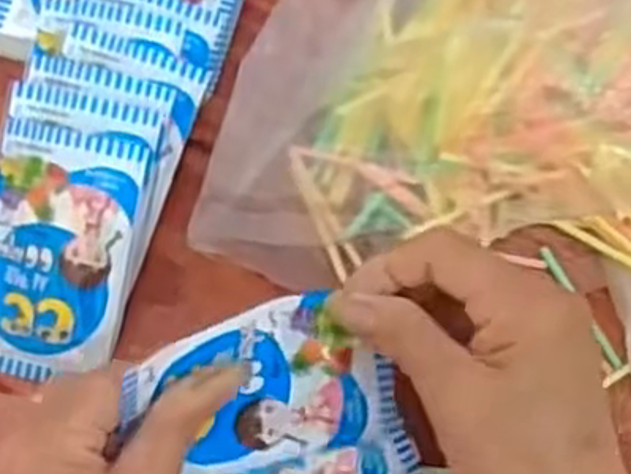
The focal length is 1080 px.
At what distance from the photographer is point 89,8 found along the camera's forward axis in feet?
1.617

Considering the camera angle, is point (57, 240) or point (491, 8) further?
point (491, 8)

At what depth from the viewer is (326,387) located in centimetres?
40.1

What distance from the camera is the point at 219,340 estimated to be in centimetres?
37.7

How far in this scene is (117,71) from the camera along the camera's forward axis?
1.556ft

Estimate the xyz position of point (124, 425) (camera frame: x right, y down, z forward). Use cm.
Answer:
(-6.5, 6.5, 36.9)

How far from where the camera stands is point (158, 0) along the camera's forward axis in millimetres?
497

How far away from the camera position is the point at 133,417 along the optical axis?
37.0 centimetres

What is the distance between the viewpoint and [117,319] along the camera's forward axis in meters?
0.454

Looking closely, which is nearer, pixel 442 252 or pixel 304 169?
pixel 442 252

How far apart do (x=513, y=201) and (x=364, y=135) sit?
0.246 ft

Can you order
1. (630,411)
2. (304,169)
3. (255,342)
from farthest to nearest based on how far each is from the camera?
1. (304,169)
2. (630,411)
3. (255,342)

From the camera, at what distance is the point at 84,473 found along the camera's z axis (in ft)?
1.127

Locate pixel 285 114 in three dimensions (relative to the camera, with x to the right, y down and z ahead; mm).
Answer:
(-13, -55, 488)

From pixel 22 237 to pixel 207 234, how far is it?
7.6 centimetres

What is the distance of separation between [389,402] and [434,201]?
0.103 metres

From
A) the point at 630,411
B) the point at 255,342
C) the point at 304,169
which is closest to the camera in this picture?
the point at 255,342

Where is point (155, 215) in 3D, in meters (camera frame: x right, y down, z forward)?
(-0.069, -0.009, 0.474)

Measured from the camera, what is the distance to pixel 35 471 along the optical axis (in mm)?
343

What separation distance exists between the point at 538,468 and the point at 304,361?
99 mm

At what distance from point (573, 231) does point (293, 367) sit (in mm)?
150

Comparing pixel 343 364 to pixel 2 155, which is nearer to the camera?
pixel 343 364

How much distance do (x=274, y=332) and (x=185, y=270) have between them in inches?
3.82
